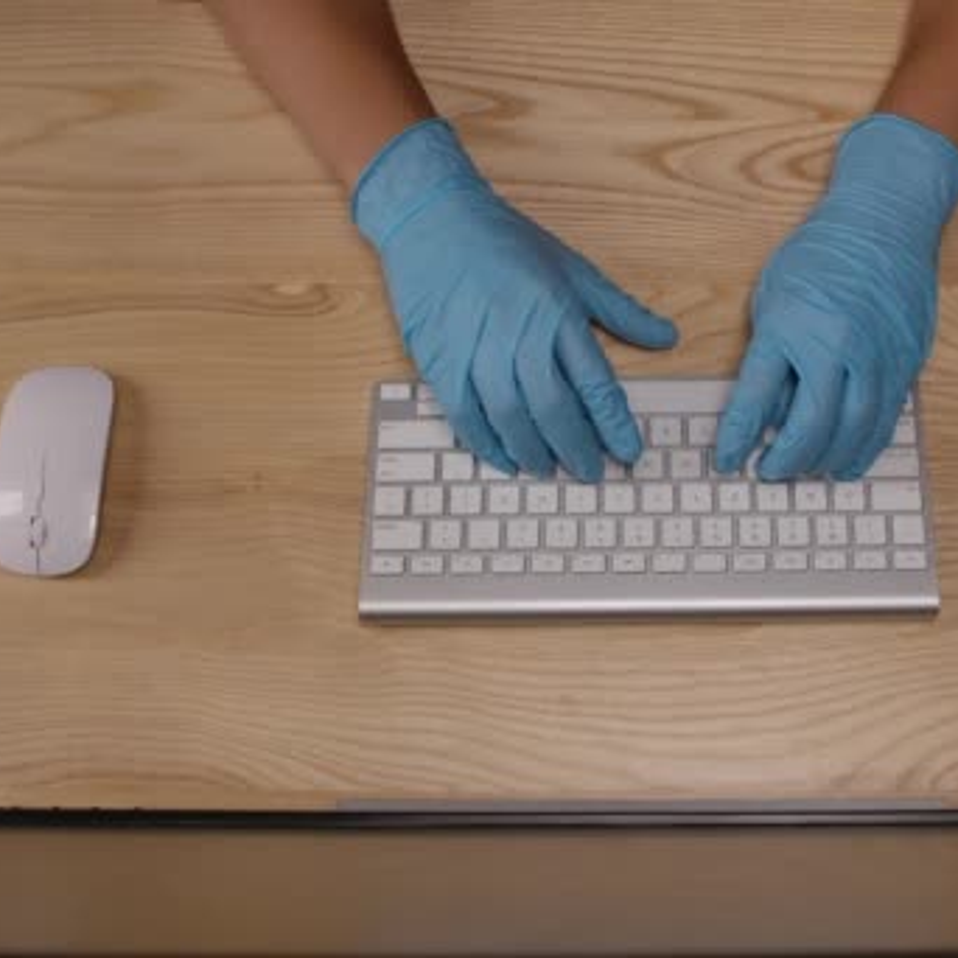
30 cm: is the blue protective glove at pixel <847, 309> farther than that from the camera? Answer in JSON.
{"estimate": true}
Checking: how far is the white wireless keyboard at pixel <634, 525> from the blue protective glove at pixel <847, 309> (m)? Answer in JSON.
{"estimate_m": 0.153}
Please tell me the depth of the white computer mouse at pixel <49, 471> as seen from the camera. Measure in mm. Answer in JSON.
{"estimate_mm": 645}
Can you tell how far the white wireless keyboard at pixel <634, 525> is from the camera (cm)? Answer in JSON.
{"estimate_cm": 63.7}
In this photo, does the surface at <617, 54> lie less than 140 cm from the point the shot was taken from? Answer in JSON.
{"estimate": true}
